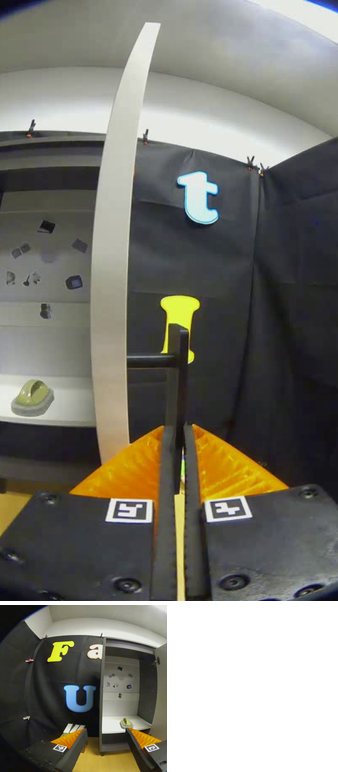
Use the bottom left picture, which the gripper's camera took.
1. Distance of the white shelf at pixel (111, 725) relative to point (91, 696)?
about 41.1 cm
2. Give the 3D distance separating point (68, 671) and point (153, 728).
about 92.9 cm
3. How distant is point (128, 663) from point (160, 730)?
about 70.3 cm
